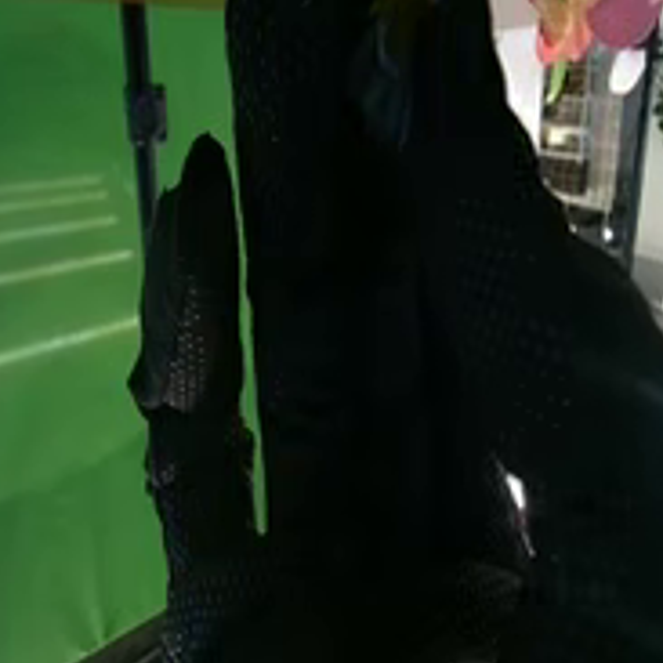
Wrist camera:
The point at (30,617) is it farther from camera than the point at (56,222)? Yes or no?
Yes

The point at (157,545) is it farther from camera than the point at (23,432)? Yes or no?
Yes

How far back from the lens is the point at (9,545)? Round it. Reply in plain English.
In this image, the depth of the point at (9,545) is roughly 114 cm.

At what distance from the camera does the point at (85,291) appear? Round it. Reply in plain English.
In this image, the depth of the point at (85,291) is roughly 110 cm.

